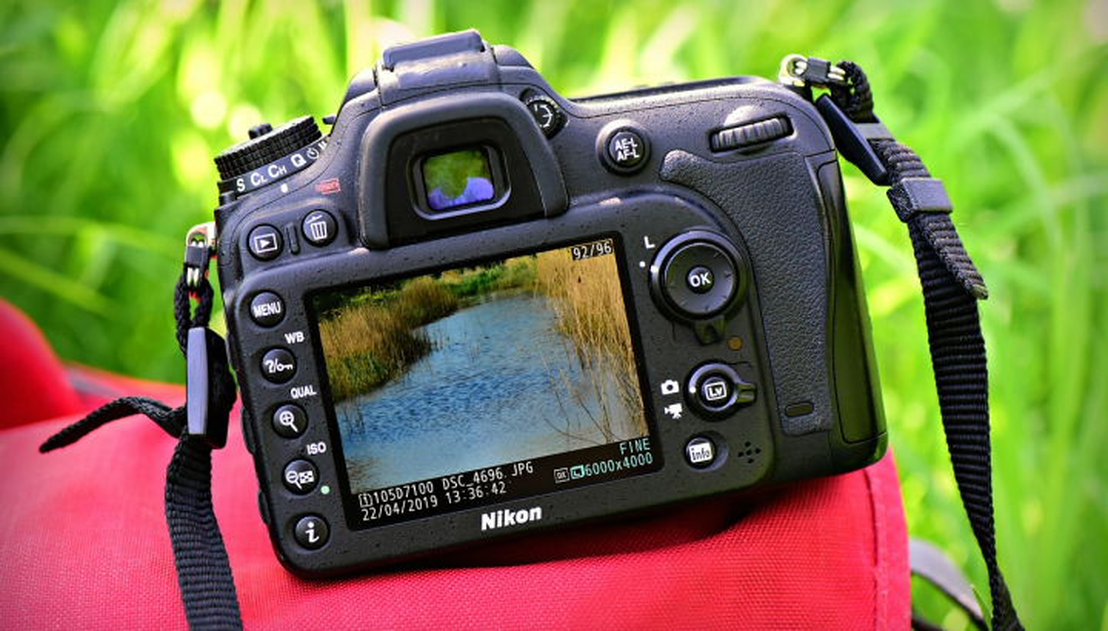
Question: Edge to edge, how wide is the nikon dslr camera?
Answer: 13 cm

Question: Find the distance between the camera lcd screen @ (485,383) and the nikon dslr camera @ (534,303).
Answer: 2 cm

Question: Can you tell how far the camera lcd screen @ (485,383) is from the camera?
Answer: 30 cm

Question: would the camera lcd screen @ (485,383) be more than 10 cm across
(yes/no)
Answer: no

